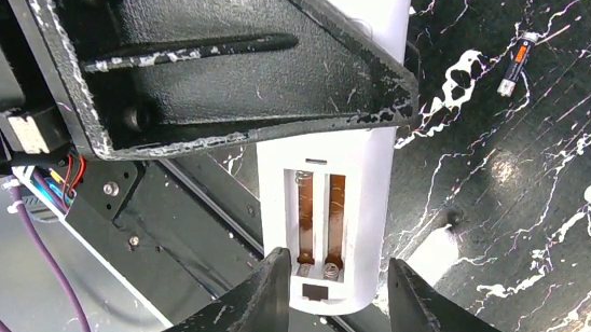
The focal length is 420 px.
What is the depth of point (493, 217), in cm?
31.8
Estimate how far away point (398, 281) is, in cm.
12.0
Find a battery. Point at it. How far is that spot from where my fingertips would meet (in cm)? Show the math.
Where the fingertips would meet: at (344, 269), depth ~ 14.9 cm
Battery: at (528, 40), depth ~ 28.4 cm
Forward = object depth - fingertip depth = 28.4 - 14.9 = 13.5 cm
Right of the fingertips ~ 12.3 cm
Down from the fingertips ~ -13.8 cm
Total distance = sqrt(forward**2 + right**2 + down**2) = sqrt(13.5**2 + 12.3**2 + (-13.8)**2) = 22.9 cm
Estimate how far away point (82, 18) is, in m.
0.093
